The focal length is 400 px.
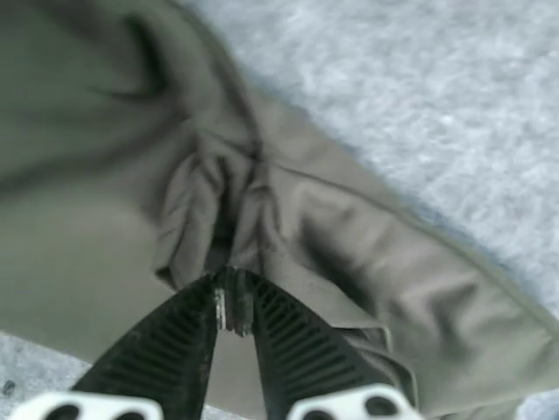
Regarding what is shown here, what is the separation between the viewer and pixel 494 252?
155mm

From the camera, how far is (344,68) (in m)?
0.130

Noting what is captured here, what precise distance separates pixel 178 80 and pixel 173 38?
1.2 centimetres

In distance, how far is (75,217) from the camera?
0.463 feet

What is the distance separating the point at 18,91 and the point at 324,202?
0.104m

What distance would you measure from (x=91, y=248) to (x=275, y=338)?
0.087m

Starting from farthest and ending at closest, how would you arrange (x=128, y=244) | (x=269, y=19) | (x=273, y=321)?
(x=128, y=244) > (x=269, y=19) > (x=273, y=321)

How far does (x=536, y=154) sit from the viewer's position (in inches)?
5.55

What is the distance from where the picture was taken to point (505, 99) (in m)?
0.134

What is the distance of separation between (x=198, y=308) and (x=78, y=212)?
2.57 inches

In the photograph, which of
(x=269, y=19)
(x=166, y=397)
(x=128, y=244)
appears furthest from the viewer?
(x=128, y=244)

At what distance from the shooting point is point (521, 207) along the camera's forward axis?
149mm

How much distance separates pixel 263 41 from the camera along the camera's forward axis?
0.128m

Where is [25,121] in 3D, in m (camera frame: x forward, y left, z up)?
(0.129, 0.080, 0.027)

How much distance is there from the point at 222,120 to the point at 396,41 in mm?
61

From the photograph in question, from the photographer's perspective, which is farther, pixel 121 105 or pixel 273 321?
pixel 121 105

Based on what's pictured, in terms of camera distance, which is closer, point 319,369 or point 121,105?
point 319,369

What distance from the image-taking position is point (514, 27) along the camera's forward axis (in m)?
0.126

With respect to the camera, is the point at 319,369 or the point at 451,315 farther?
the point at 451,315

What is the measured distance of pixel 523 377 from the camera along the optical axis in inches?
5.48

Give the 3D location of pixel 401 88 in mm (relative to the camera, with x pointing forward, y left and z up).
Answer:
(133, -43, 39)

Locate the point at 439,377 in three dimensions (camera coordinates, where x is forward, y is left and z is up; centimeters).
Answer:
(14.7, -6.1, -6.3)

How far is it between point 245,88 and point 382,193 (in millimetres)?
57
